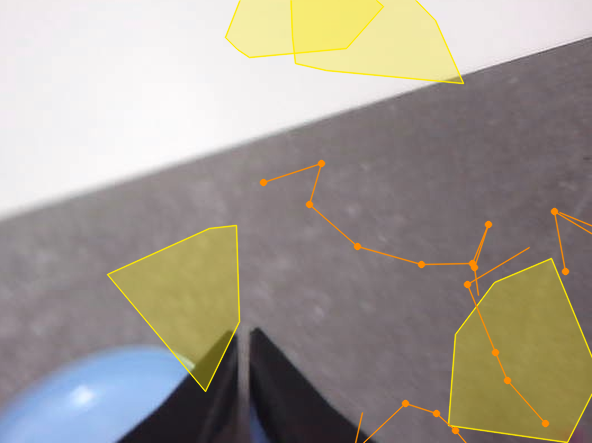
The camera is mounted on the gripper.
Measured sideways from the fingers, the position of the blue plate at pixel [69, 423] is 5in to the left.
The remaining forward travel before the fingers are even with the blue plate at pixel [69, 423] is 7in.
